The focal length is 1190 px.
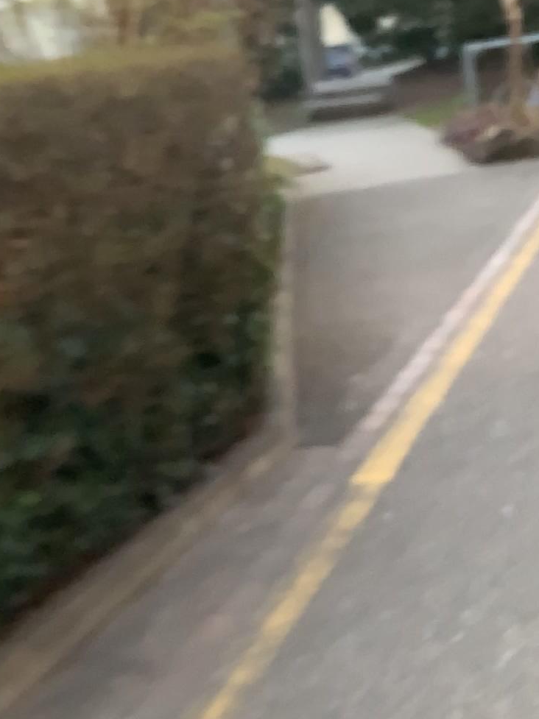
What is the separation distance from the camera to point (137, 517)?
3.80m

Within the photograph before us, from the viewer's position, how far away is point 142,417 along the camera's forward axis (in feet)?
12.4

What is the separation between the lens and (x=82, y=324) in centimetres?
343

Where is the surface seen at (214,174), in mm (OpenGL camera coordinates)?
(-188, 639, -4181)

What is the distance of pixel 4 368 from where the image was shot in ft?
10.4

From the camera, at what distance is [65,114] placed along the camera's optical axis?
3224 mm

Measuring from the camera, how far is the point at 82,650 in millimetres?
3207

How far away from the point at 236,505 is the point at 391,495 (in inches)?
21.5

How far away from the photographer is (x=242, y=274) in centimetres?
447

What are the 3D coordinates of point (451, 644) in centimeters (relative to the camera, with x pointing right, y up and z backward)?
(44, -69, -286)

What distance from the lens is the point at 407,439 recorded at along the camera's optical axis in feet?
14.5

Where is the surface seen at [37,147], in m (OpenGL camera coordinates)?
(-0.59, 0.54, -3.11)

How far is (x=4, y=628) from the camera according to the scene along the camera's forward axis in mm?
3187
